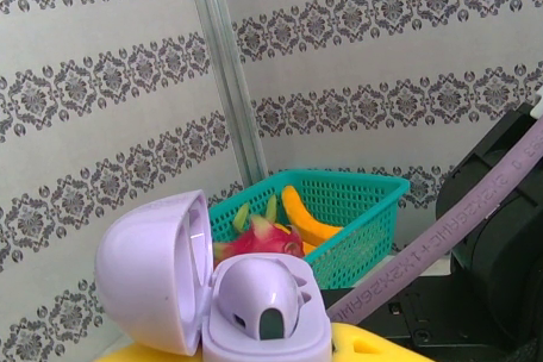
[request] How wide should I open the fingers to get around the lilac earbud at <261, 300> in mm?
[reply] 13 millimetres
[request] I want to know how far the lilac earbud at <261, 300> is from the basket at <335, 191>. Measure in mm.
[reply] 694 millimetres
